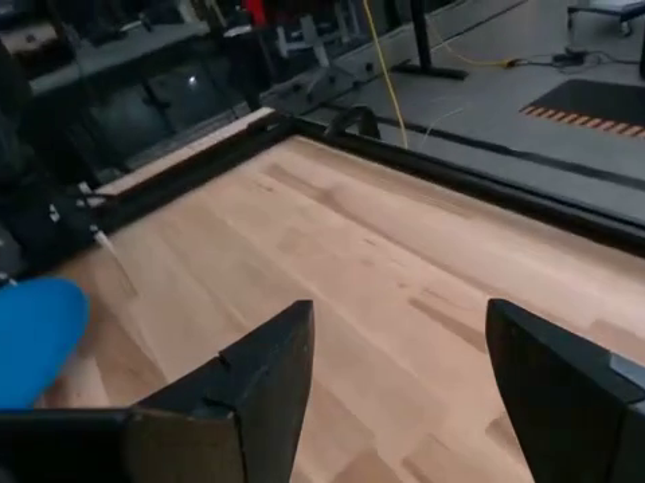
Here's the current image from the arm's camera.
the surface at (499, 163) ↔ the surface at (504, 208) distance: 1.868 m
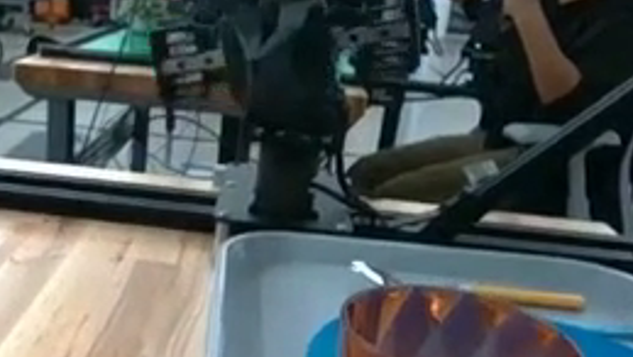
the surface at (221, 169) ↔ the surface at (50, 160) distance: 1.134 m
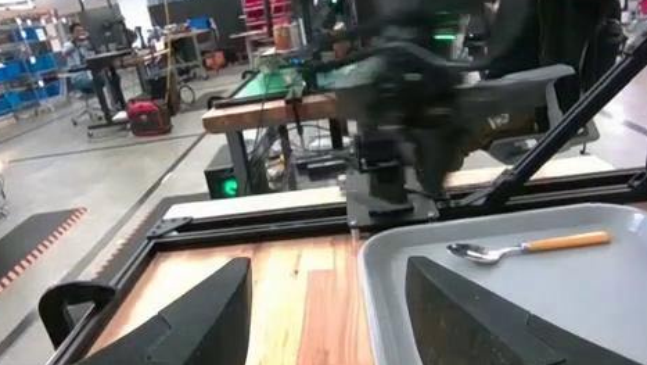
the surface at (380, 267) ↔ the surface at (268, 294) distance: 0.143 m
